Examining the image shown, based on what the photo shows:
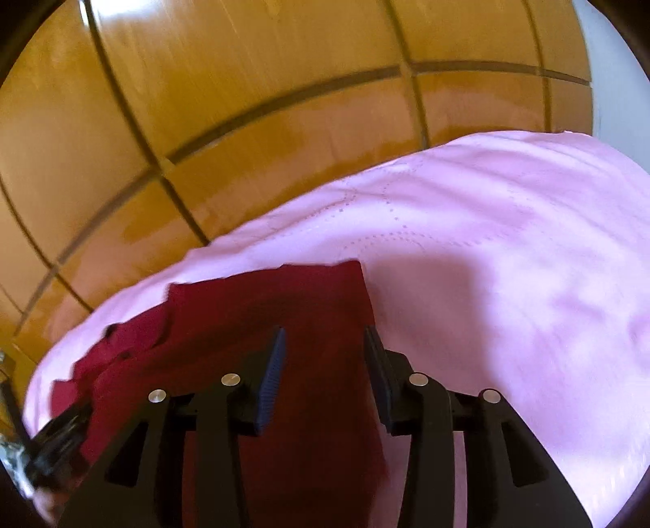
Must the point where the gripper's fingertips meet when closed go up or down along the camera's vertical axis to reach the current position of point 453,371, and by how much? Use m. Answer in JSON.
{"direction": "down", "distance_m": 0.022}

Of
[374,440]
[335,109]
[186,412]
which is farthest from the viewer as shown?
[335,109]

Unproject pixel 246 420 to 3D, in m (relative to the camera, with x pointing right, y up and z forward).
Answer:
(-0.024, -0.046, 0.065)

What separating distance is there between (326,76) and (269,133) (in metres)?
0.11

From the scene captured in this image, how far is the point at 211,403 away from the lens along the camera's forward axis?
0.214 feet

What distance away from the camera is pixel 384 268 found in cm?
19.4

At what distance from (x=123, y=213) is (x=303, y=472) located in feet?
1.39

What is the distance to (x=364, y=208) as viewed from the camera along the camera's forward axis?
0.25m

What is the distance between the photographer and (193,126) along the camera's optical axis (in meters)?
0.26

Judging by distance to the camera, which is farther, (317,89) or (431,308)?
(317,89)

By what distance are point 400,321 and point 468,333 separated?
0.05 meters

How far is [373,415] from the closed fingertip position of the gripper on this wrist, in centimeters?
4.8

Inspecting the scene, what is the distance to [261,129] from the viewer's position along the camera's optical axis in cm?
29.0

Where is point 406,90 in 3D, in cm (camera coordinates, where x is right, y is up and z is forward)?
(11.9, 26.3, 28.4)

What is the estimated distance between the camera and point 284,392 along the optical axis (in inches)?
5.26

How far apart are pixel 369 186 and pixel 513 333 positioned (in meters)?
0.22

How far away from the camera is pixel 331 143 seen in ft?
1.07

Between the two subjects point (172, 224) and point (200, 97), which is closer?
point (200, 97)

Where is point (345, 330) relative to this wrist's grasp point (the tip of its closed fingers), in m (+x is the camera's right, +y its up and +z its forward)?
(0.012, -0.001, 0.025)

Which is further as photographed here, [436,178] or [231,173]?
[231,173]

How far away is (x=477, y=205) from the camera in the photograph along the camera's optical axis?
0.21m

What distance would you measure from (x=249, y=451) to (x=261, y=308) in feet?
0.34

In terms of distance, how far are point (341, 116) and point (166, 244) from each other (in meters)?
0.34

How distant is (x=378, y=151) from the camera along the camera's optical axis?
13.66 inches

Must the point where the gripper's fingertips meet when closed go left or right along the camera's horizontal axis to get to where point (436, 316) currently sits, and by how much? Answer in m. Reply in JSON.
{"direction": "right", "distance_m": 0.072}

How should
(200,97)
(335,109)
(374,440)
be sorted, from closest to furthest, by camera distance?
(374,440) < (200,97) < (335,109)

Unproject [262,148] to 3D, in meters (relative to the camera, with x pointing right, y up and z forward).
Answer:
(-0.085, 0.167, 0.308)
